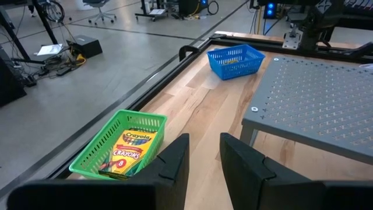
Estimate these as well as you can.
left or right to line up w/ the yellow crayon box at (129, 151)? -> left
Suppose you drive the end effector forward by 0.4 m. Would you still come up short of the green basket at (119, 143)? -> no
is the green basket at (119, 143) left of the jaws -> yes
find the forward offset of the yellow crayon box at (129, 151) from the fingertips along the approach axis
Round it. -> about 20 cm
